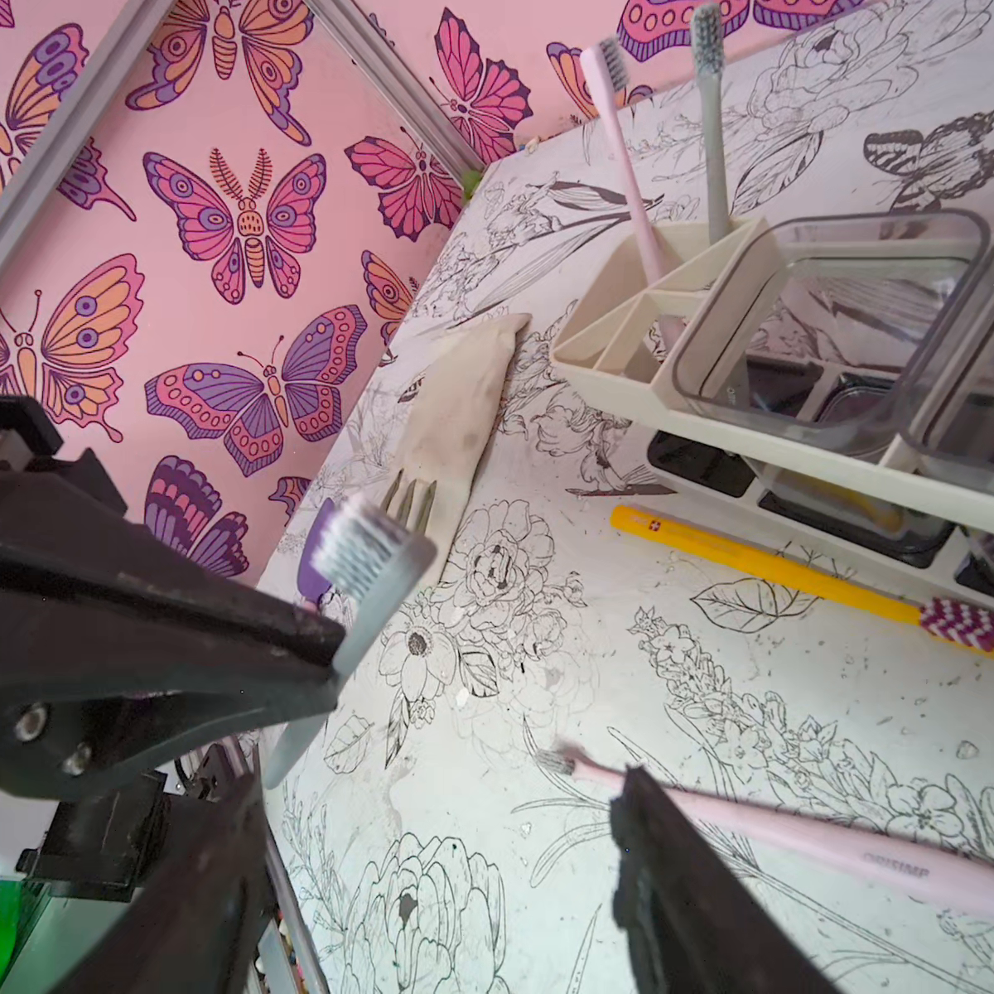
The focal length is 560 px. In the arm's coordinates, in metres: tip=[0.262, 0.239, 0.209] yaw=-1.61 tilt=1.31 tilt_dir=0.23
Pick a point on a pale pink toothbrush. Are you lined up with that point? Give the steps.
Pale pink toothbrush: at (819, 846)
Going straight down, the gripper lands at: (828, 927)
Gap right in the image ≈ 0.007 m
Gap up in the image ≈ 0.022 m
Image right, in the arm's axes = (cos(yaw), sin(yaw)) = (cos(-1.61), sin(-1.61)) = (-0.039, -0.999)
Image up, in the arm's axes = (-sin(yaw), cos(yaw)) = (0.999, -0.039)
Move = gap right · image right + gap up · image up = 0.007 · (-0.039, -0.999) + 0.022 · (0.999, -0.039) = (0.022, -0.008) m
New position = tip + move = (0.262, 0.239) + (0.022, -0.008) = (0.284, 0.231) m
Distance to move = √(0.022² + (-0.008)²) = 0.023 m
Lined up (within 0.02 m)? 0.023 ≥ 0.02, so no
